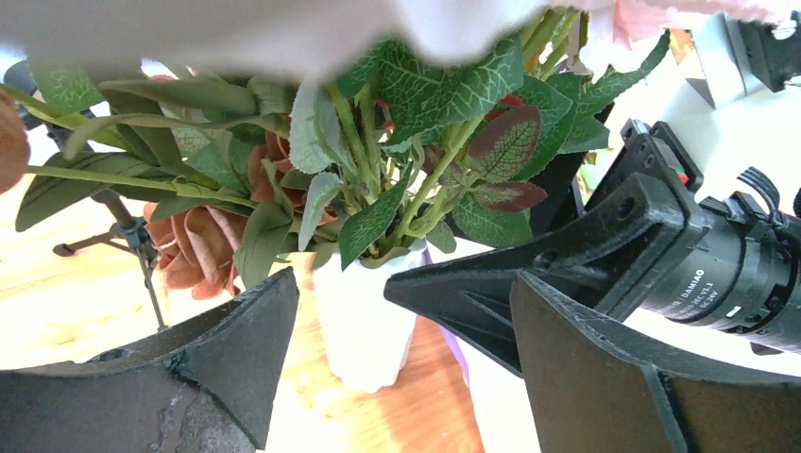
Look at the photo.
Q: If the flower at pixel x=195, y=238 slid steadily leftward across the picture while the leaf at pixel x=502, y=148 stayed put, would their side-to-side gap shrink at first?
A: no
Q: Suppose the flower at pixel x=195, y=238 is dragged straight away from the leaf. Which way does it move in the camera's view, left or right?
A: left
